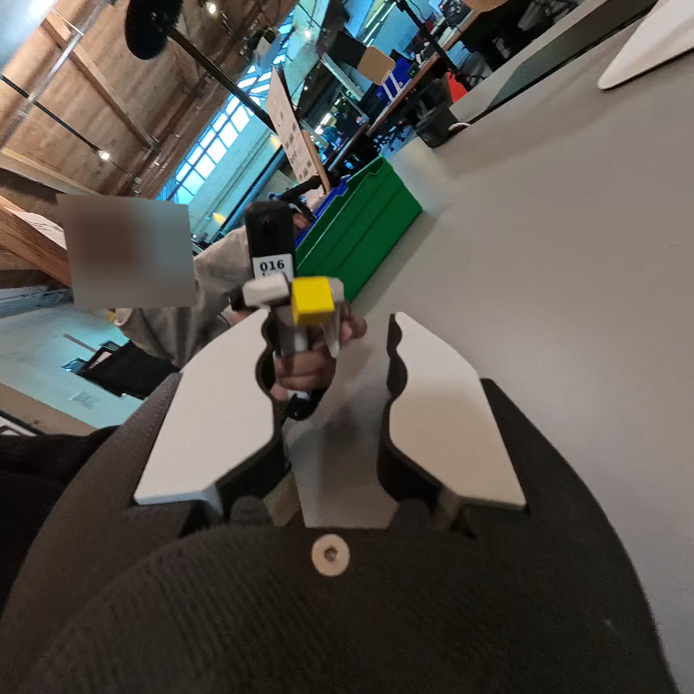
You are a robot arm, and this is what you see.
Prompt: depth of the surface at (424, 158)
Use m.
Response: 0.687 m.

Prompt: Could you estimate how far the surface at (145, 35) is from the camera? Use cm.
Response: 147.1 cm.

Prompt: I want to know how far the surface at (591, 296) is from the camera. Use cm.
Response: 19.1 cm.

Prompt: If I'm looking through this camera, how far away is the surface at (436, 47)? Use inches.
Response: 60.9 in.

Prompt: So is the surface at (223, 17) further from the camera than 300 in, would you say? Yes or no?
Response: No.

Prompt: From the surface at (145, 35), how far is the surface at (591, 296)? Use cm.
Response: 226.9 cm.

